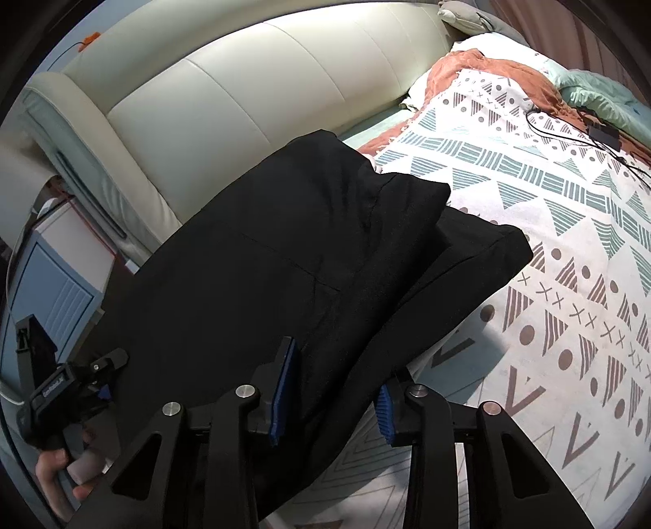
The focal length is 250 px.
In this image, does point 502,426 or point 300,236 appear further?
point 300,236

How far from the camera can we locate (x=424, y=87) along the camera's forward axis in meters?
0.519

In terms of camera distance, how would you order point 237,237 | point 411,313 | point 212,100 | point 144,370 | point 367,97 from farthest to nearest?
point 367,97
point 212,100
point 237,237
point 144,370
point 411,313

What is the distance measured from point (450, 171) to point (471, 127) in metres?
0.176

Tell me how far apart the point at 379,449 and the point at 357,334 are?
0.437ft

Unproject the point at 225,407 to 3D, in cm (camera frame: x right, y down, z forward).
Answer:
(-3.0, 3.7, 6.4)

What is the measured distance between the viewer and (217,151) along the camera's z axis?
1.312 feet

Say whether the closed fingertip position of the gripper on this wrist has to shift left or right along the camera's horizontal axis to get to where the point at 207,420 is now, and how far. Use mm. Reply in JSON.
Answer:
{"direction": "left", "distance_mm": 37}

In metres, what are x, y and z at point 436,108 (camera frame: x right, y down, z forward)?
(0.240, -0.384, 0.422)

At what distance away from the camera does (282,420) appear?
0.070m

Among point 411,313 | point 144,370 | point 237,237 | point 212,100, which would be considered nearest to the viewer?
point 411,313

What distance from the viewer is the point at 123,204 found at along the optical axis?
335 mm

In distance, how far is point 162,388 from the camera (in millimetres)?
125

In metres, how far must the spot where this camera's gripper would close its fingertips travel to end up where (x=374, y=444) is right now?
0.107

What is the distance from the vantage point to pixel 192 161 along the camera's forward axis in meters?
0.387

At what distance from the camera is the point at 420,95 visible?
20.86 inches

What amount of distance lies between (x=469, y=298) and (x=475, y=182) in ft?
0.997

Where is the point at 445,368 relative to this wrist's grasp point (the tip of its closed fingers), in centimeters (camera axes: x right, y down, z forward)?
(9.7, 3.5, 5.7)

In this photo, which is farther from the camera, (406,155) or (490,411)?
(406,155)

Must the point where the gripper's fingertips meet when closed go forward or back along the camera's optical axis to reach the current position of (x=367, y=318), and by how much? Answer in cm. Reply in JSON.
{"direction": "back", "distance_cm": 2.9}

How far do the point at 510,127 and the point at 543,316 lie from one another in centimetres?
44.9

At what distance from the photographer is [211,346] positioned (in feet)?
0.456

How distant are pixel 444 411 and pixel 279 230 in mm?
149

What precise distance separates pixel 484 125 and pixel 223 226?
54.5 centimetres

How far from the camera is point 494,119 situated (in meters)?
0.370

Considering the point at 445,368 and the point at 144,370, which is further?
the point at 445,368

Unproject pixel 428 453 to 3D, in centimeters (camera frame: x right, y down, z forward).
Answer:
(2.6, 4.3, 5.0)
